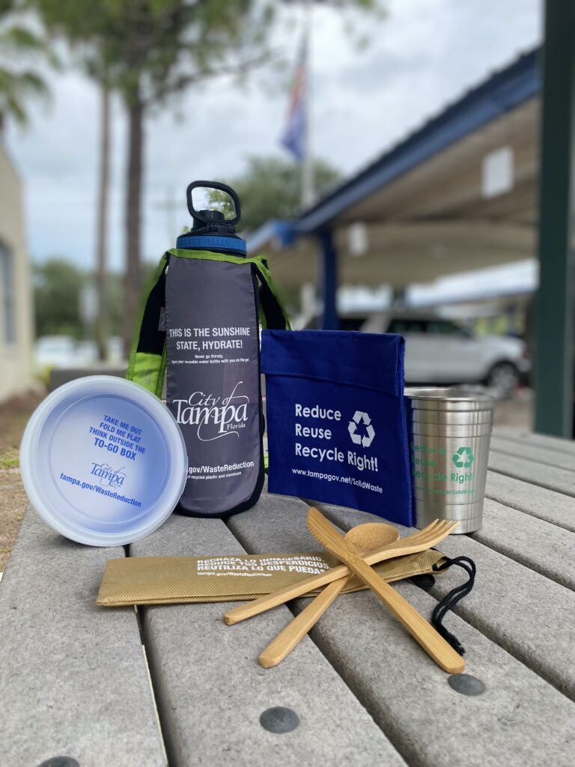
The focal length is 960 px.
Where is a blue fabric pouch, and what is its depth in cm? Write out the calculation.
Location: (338, 419)
Opposite edges: (306, 330), (372, 513)
Apparent size = √((372 - 306)² + (513 - 330)²) = 195 px
True size ≈ 16.2 cm
Depth = focal length × true size / apparent size = 960 × 16.2 / 195 = 79.8 cm
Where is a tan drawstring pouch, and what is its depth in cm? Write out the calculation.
Location: (233, 577)
Opposite edges: (102, 586), (442, 562)
Apparent size = √((442 - 102)² + (586 - 562)²) = 341 px
True size ≈ 23.2 cm
Depth = focal length × true size / apparent size = 960 × 23.2 / 341 = 65.3 cm
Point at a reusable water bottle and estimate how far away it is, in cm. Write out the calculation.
Location: (212, 356)
Opposite edges: (202, 181), (218, 514)
Apparent size = √((218 - 202)² + (514 - 181)²) = 333 px
True size ≈ 27.7 cm
Depth = focal length × true size / apparent size = 960 × 27.7 / 333 = 79.9 cm
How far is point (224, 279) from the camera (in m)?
0.788
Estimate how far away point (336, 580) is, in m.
0.644
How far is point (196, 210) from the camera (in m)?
0.801
